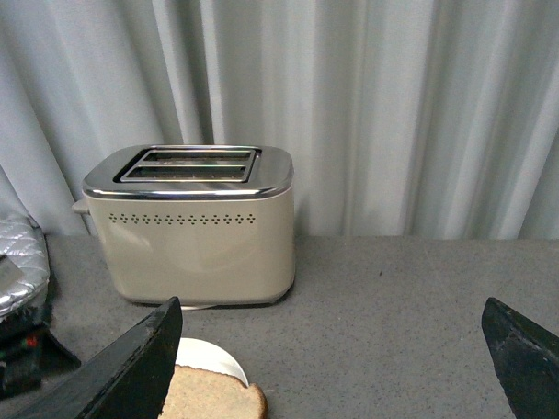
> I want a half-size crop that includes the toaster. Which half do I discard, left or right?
right
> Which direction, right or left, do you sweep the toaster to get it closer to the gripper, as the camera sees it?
right
